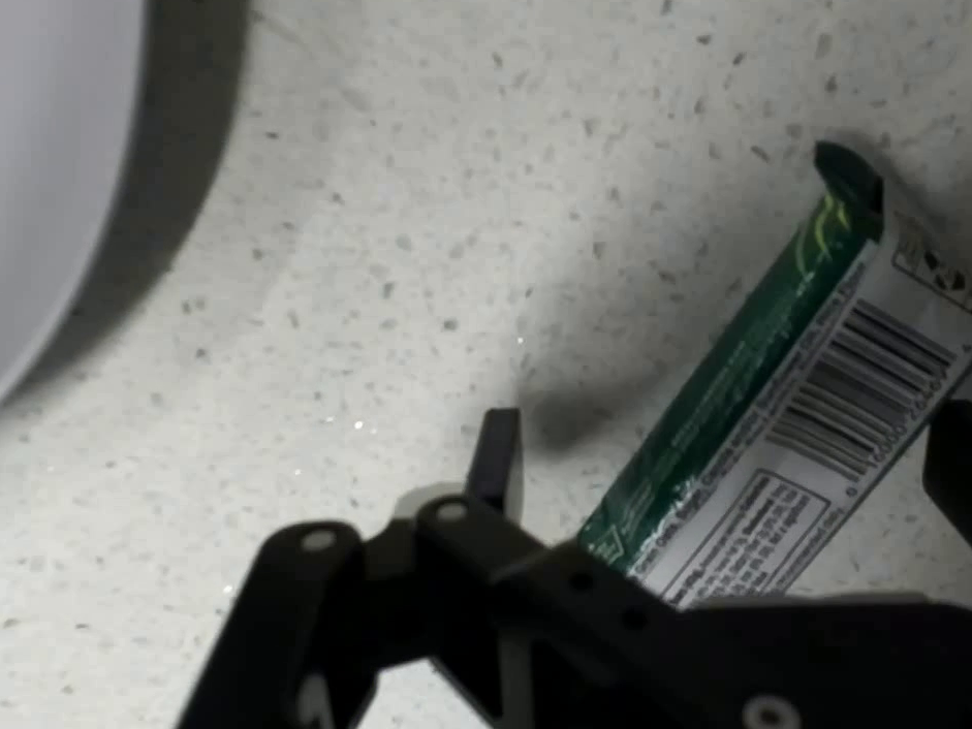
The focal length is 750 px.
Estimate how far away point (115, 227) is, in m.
0.140
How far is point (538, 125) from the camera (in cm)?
14.0
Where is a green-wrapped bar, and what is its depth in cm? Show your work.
Pixel: (803, 399)
Edges: (712, 346), (898, 460)
Size in the image = √((898 - 712)² + (460 - 346)²) = 218 px
Real size ≈ 4.3 cm
Distance from the camera = focal length × real size / size in the image = 750 × 4.3 / 218 = 14.8 cm
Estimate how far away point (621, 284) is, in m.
0.154
